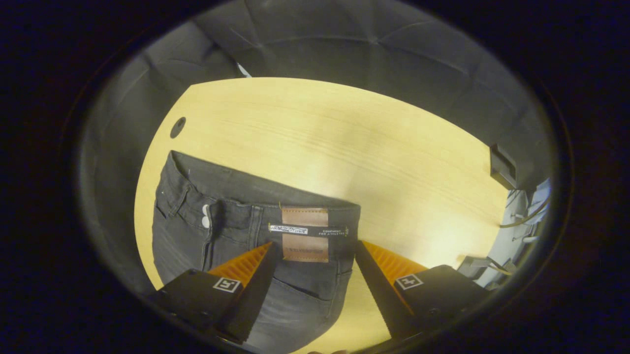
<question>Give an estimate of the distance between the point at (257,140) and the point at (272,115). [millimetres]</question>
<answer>48 millimetres</answer>
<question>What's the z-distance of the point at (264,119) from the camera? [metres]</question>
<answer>0.197 metres</answer>
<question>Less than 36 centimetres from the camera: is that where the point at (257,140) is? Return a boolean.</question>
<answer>true</answer>
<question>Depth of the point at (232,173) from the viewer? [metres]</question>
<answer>0.179 metres</answer>
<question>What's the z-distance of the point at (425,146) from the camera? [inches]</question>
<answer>6.5 inches</answer>
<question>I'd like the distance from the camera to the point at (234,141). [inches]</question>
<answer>7.6 inches</answer>
